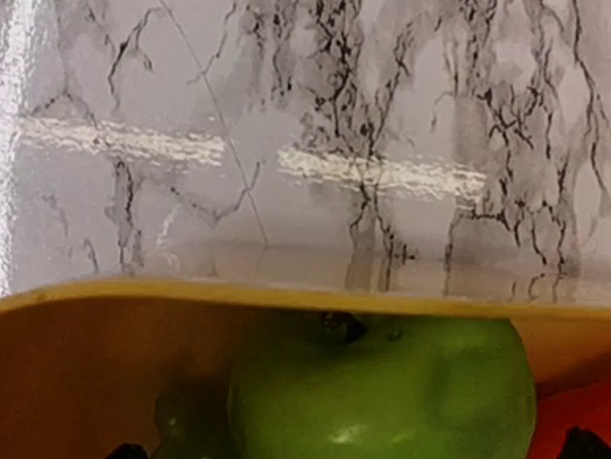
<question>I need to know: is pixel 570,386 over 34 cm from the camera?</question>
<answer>No</answer>
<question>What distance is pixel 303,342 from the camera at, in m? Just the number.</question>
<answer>0.117</answer>
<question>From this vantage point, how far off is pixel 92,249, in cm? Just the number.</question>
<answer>16.5</answer>
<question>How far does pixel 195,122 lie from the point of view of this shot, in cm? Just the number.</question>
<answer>16.4</answer>
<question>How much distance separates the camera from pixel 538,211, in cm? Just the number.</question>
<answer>17.9</answer>
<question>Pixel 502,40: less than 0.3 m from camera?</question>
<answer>Yes</answer>
